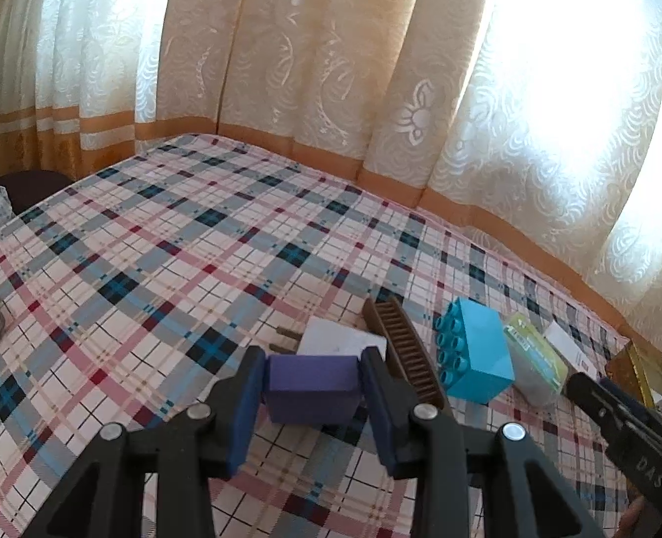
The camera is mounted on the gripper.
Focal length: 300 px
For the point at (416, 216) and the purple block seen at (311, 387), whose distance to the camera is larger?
point at (416, 216)
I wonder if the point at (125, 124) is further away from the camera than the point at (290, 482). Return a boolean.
true
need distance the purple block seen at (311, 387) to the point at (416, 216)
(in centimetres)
30.0
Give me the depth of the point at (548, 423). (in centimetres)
17.2
